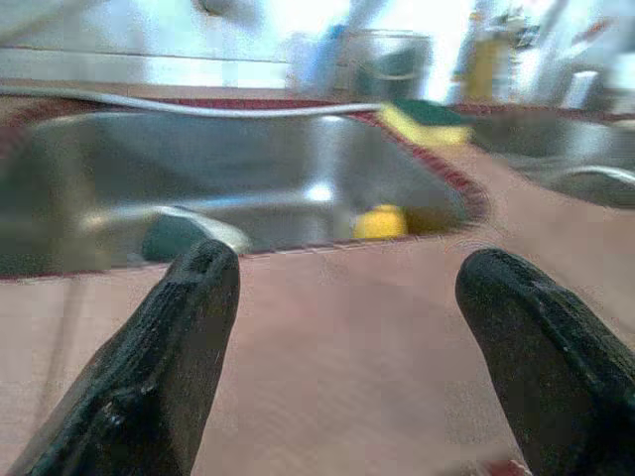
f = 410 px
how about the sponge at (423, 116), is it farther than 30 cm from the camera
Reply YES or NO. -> YES.
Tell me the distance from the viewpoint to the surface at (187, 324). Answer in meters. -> Approx. 0.070 m.
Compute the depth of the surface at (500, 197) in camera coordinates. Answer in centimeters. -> Approx. 35.3 cm.
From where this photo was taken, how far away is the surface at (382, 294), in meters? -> Approx. 0.229 m.
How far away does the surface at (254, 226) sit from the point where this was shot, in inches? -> Approx. 21.5 in.
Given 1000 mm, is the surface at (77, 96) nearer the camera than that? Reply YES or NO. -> YES.
